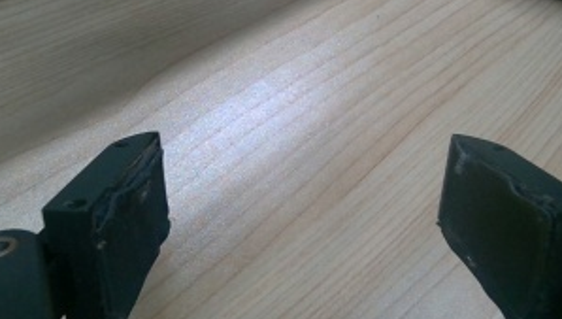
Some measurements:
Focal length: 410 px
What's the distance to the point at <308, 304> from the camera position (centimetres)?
About 12.7 cm.

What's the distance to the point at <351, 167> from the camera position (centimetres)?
About 15.1 cm.

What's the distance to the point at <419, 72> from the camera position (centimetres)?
About 18.0 cm.

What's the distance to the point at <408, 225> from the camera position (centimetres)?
About 14.8 cm.

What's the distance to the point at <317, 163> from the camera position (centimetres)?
About 14.8 cm.

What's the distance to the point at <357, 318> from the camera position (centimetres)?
About 12.9 cm.

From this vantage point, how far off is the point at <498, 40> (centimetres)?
The point at <498, 40> sits about 20.3 cm away.

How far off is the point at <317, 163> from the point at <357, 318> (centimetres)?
Approximately 5.4 cm.

